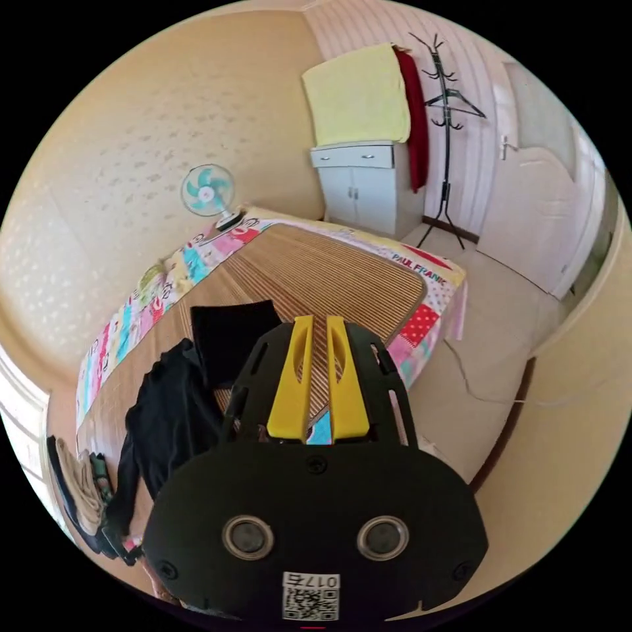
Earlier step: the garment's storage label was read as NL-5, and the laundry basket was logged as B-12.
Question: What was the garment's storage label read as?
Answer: NL-5

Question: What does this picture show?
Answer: A fisheye view of a bedroom, with a gripper over a bed that has a woven mat and dark clothes on it, and a fan, a cabinet and a coat rack further back.

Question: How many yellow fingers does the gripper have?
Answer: The gripper has two yellow fingers.

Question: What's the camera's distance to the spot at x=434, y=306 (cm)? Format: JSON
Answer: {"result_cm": 40.0}

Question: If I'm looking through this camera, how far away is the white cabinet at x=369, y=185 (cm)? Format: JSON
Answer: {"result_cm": 127.8}

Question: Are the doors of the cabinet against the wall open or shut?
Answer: Shut

